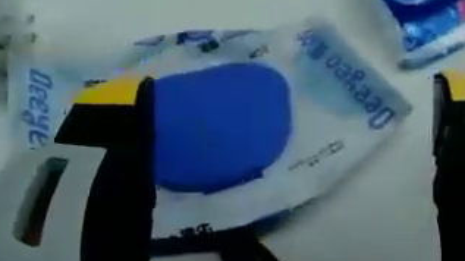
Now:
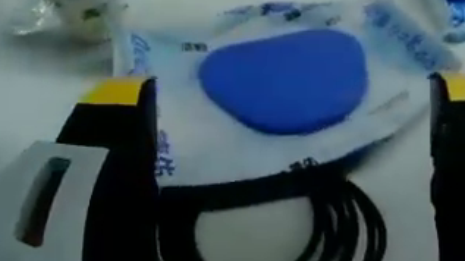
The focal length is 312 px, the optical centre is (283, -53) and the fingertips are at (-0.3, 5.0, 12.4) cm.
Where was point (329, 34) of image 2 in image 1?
[251, 69]
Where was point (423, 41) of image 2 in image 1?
[365, 78]
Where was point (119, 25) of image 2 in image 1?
[24, 58]
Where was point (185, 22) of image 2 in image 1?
[91, 55]
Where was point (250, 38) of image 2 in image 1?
[162, 74]
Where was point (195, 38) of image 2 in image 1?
[99, 74]
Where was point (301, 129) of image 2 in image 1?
[208, 186]
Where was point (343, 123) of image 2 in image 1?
[257, 182]
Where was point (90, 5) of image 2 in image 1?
out of view
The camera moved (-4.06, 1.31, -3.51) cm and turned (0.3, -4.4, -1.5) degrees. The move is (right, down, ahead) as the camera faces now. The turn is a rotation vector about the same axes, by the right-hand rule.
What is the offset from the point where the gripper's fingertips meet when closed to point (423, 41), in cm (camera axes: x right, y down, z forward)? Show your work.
Match in image 1: (365, 78)
Lens distortion: large, but it mostly cancels out here
Without the rotation = (365, 78) rotated by (-0.3, 4.4, 1.5) degrees = (388, 85)
Parallax in y = 85 - 41 = 44 px
Pixels from centre = 85 - (-53) = 138 px
Depth = (focal length · move down - pixels from centre · move ahead) / parallax = (312 · 1.31 - 138 · (-3.51)) / 44 = (408.72 - (-484.38)) / 44 = 893.1 / 44 = 20.3 cm
Right of the camera ≈ 10.2 cm
Down from the camera ≈ 6.9 cm
From the fingertips = (right, down, depth) - fingertips = (10.2, 6.9, 20.3) - (-0.3, 5.0, 12.4) = (10.5, 1.9, 7.9) cm
If I closed now, would that point be between the fingertips? no
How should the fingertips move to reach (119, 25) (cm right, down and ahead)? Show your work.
Match in image 1: (24, 58)
Lens distortion: too large to triangulate
Estimated depth ≈ 19.2 cm
Right of the camera ≈ -11.5 cm
Down from the camera ≈ 5.5 cm
From the fingertips = (right, down, depth) - fingertips = (-11.5, 5.5, 19.2) - (-0.3, 5.0, 12.4) = (-11.2, 0.5, 6.8) cm
If I closed now, would that point be between the fingertips? no
